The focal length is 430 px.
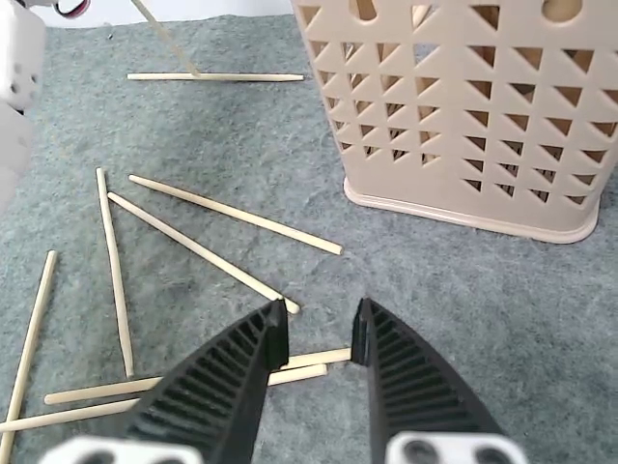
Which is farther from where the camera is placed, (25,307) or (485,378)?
(25,307)

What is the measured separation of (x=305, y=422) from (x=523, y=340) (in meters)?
0.114

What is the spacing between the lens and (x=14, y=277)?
322 mm

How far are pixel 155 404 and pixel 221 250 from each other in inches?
8.09

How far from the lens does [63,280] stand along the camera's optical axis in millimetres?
309

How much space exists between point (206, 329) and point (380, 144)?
0.146 meters

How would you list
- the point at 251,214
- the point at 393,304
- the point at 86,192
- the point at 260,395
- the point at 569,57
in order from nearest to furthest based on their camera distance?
the point at 260,395 < the point at 569,57 < the point at 393,304 < the point at 251,214 < the point at 86,192

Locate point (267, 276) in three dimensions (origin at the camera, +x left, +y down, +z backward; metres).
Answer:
(0.032, 0.027, -0.268)

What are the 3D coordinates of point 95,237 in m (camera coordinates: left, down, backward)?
(0.167, 0.003, -0.326)

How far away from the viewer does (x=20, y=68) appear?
0.206 metres

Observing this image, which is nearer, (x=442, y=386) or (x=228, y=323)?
(x=442, y=386)

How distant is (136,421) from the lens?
0.081 metres

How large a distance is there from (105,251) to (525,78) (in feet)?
0.933

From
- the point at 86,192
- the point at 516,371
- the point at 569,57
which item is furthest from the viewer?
the point at 86,192

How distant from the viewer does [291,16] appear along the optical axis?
44.0 cm

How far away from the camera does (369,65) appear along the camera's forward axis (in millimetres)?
185

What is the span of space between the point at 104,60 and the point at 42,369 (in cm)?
35.8

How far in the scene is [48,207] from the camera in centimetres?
36.0

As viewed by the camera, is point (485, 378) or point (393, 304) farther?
point (393, 304)

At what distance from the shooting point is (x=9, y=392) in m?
0.266

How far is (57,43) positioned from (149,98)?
0.759 ft

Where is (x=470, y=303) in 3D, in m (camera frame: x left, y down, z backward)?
(-0.079, 0.037, -0.229)

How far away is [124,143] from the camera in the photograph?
1.265ft
